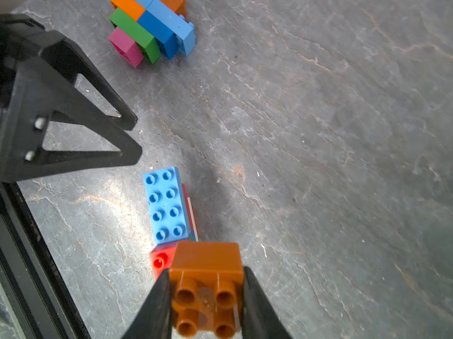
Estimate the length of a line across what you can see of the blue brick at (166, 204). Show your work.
True span ~ 3.4 cm
Edge pixels: (148, 208), (185, 201)
Apparent span = sqrt((185 - 148)**2 + (208 - 201)**2) = 38 px
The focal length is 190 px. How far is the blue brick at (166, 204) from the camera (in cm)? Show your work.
Depth = focal length * true span / apparent span = 190 * 3.4 / 38 = 17.0 cm
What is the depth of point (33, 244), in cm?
26.0
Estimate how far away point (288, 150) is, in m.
0.252
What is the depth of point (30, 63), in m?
0.088
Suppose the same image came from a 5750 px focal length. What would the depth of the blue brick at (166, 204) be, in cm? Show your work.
Depth = focal length * true span / apparent span = 5750 * 3.4 / 38 = 514.5 cm
